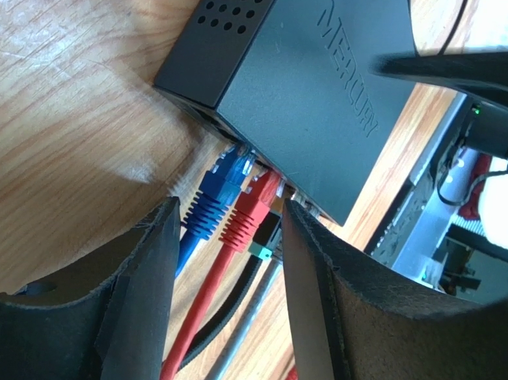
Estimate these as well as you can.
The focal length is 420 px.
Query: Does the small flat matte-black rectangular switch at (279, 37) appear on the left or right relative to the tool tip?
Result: right
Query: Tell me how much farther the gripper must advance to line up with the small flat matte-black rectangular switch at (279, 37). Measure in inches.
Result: 0.9 in
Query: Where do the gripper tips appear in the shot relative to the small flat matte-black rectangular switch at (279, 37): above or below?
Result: below
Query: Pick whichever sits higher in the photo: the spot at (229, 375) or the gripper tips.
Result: the gripper tips
